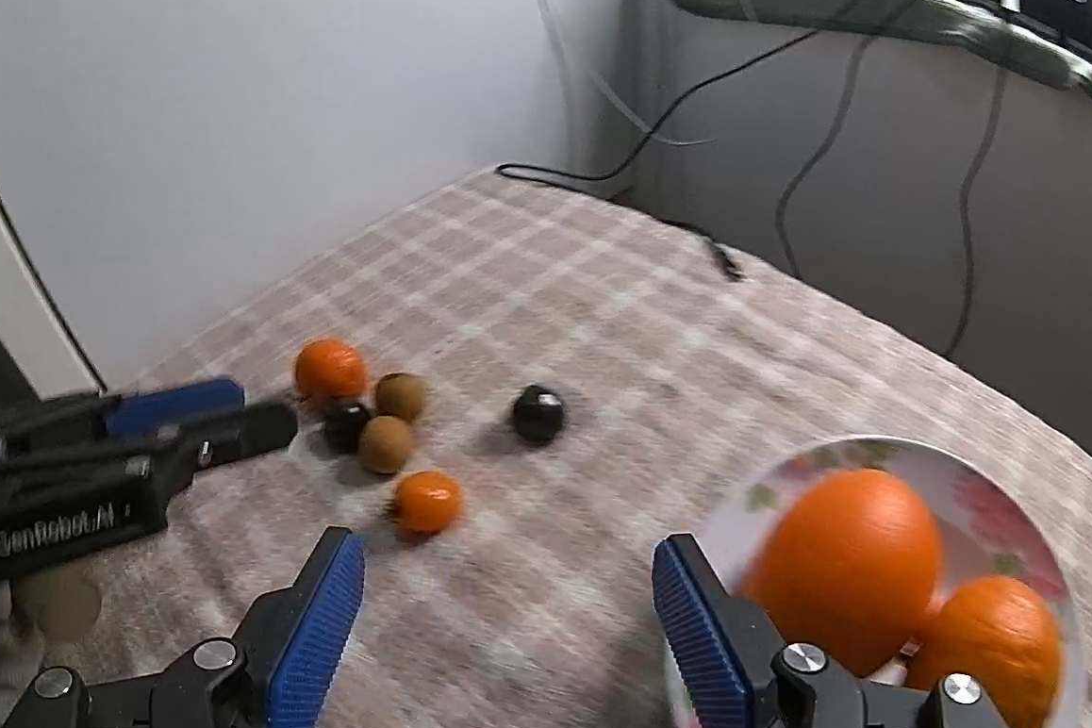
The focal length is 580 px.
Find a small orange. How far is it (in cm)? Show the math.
Position in the image: (427, 502)
Edge pixels: (392, 502), (462, 502)
Apparent size = 462 − 392 = 70 px
Physical size ≈ 2.8 cm
Depth = focal length × physical size / apparent size = 580 × 2.8 / 70 = 23.2 cm
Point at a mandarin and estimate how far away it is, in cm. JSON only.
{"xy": [331, 367], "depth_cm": 27.1}
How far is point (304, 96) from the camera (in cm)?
34.7
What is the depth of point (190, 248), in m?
0.340
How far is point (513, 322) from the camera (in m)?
0.324
